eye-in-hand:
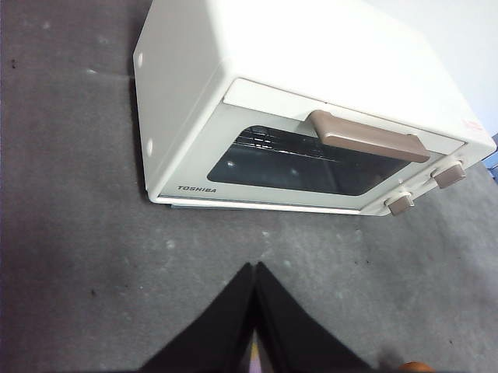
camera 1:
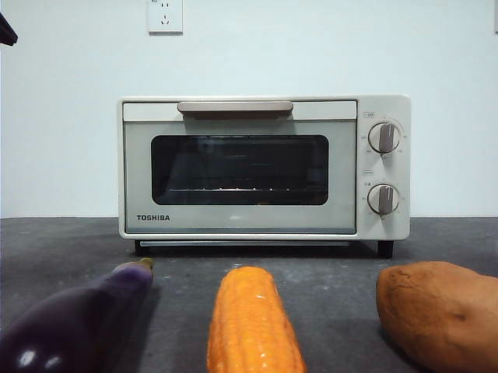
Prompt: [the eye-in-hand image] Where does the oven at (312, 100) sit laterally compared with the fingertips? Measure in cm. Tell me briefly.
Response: 4.2 cm right.

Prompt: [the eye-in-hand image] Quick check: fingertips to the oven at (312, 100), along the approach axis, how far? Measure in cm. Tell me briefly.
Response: 16.5 cm along the approach axis.

